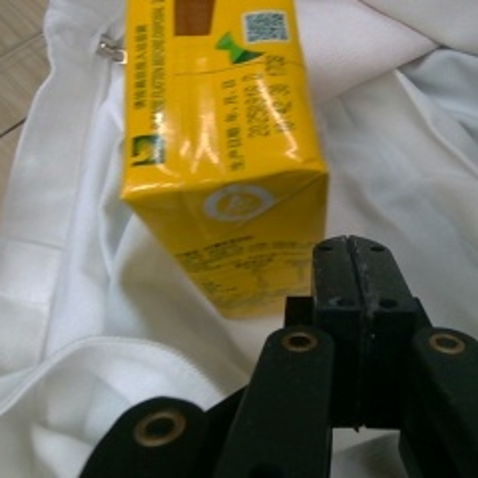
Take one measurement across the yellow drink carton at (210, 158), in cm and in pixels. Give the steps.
Real size: about 3.9 cm
Edge pixels: (126, 158), (321, 158)
Size in the image = 321 - 126 = 195 px
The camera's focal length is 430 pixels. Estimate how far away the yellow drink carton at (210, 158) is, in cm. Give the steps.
Depth = focal length * real size / size in the image = 430 * 3.9 / 195 = 8.6 cm
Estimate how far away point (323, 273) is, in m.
0.086
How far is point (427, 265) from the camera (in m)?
0.181
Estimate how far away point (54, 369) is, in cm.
12.7
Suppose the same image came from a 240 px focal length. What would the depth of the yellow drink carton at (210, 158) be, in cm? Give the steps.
Depth = focal length * real size / size in the image = 240 * 3.9 / 195 = 4.8 cm
